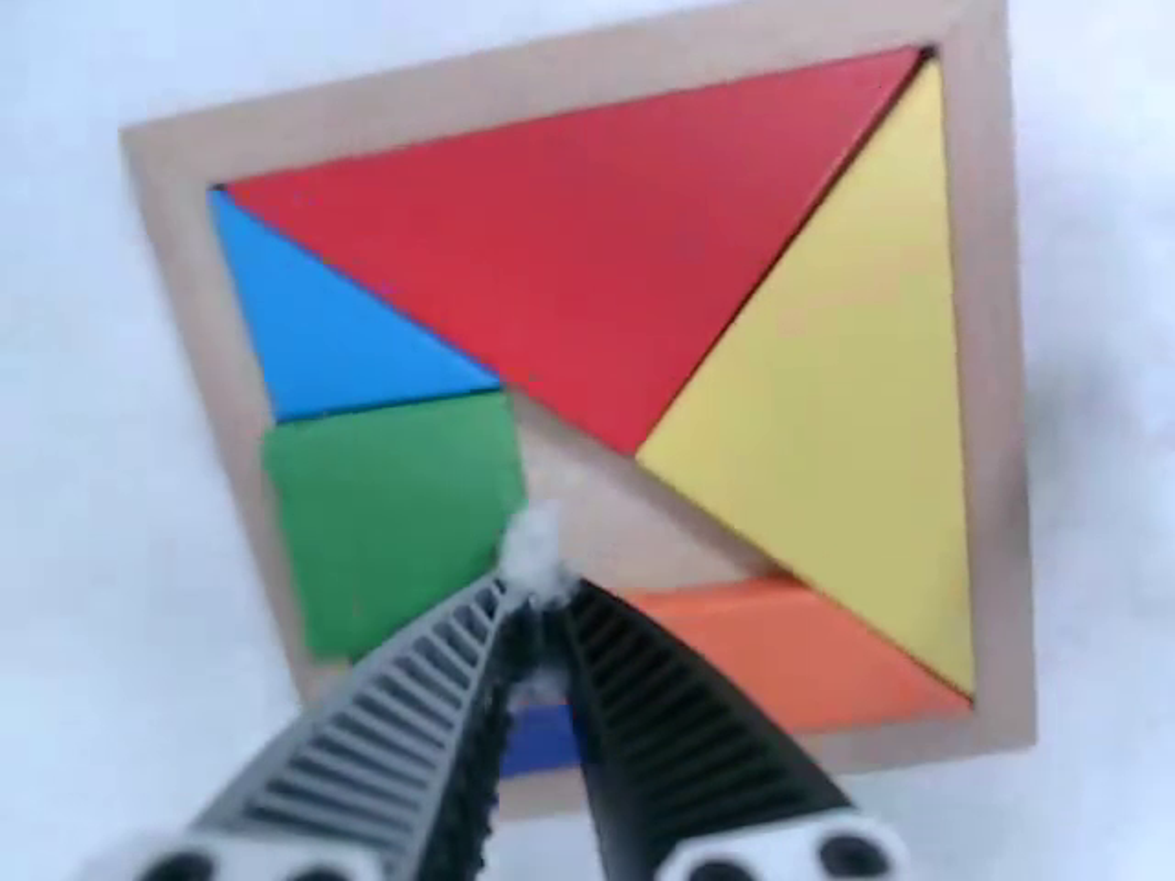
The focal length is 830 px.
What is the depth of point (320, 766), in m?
0.087
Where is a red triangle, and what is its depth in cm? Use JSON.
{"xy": [581, 248], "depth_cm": 12.0}
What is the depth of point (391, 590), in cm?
13.3
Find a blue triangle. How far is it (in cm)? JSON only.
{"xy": [336, 349], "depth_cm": 12.4}
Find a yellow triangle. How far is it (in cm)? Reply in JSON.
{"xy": [814, 430], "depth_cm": 12.6}
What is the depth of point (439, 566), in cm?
13.2
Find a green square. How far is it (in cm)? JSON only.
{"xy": [397, 496], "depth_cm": 12.9}
